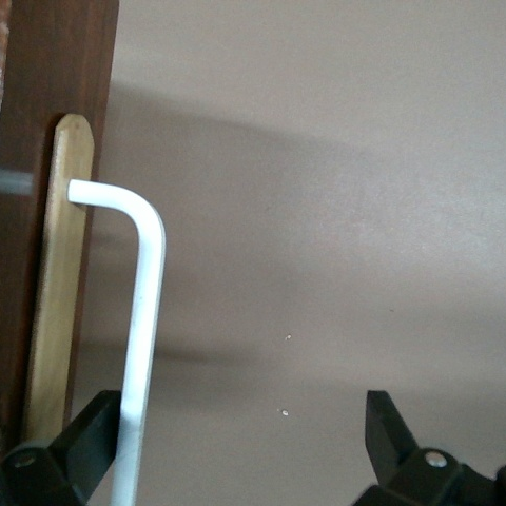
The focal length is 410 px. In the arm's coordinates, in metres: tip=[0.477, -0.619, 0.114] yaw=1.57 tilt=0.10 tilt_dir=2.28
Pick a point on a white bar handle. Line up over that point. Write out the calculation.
White bar handle: at (83, 192)
Spot straight below the gripper: (243, 343)
Gap right in the picture ≈ -0.050 m
Gap up in the picture ≈ 0.084 m
Picture right, in the arm's axes = (cos(yaw), sin(yaw)) = (cos(1.57), sin(1.57)) = (0.001, 1.000)
Picture up, in the arm's axes = (-sin(yaw), cos(yaw)) = (-1.000, 0.001)
Move = gap right * picture right + gap up * picture up = -0.050 * (0.001, 1.000) + 0.084 * (-1.000, 0.001) = (-0.084, -0.050) m
New position = tip + move = (0.477, -0.619) + (-0.084, -0.050) = (0.393, -0.669) m
Length of the move = sqrt((-0.084)^2 + (-0.050)^2) = 0.098 m
Lined up before the move (within 0.02 m)? 0.098 >= 0.02, so no
